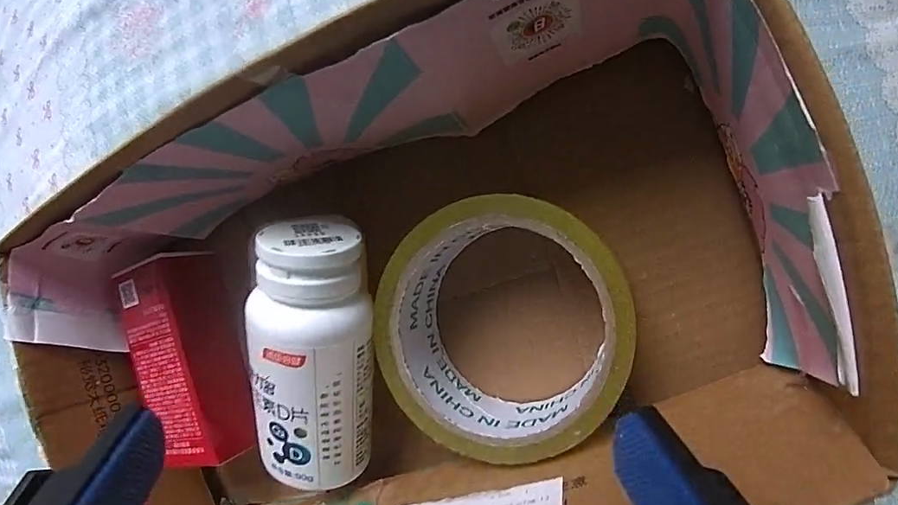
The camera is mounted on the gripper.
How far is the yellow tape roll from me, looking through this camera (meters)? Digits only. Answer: 0.191
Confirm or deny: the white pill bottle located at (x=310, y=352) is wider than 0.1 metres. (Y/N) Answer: N
